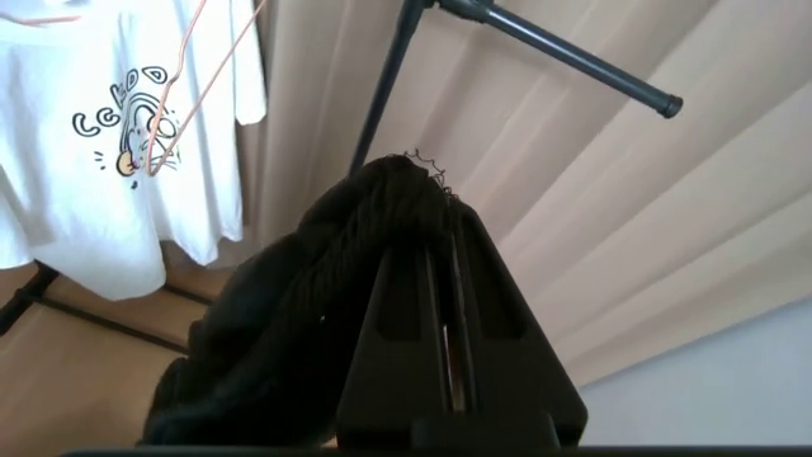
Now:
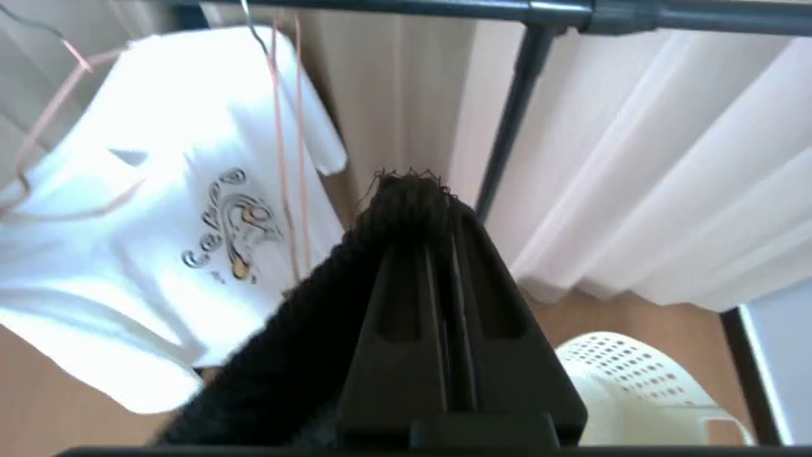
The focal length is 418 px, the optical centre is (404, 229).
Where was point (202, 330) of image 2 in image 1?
[59, 210]
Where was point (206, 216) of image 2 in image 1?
[114, 89]
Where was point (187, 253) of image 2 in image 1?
[80, 116]
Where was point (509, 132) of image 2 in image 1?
[387, 86]
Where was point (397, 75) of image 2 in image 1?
[332, 63]
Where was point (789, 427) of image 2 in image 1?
out of view
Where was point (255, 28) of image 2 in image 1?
out of view
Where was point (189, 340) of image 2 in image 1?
[38, 211]
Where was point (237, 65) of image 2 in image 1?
out of view
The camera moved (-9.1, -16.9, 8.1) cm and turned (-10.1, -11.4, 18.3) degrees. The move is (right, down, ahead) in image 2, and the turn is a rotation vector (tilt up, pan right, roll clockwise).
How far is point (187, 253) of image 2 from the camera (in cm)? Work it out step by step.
In image 1: (80, 116)
Lens distortion: small
Without the rotation = (80, 116) rotated by (10.1, 11.4, -18.3) degrees = (159, 142)
Disparity in y = 142 − 253 = -111 px
Pixels from centre = 142 − 229 = -87 px
Depth = (focal length × move down − pixels from centre × move ahead) ÷ disparity = (418 × (-16.9) − (-87) × 8.1) ÷ (-111) = (-7064.2 − (-704.7)) ÷ (-111) = -6359.5 ÷ (-111) = 57.3 cm
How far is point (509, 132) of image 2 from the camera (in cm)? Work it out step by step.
In image 1: (387, 86)
Lens distortion: small
Without the rotation = (387, 86) rotated by (10.1, 11.4, -18.3) degrees = (411, -1)
Disparity in y = -1 − 132 = -133 px
Pixels from centre = -1 − 229 = -230 px
Depth = (focal length × move down − pixels from centre × move ahead) ÷ disparity = (418 × (-16.9) − (-230) × 8.1) ÷ (-133) = (-7064.2 − (-1863)) ÷ (-133) = -5201.2 ÷ (-133) = 39.1 cm
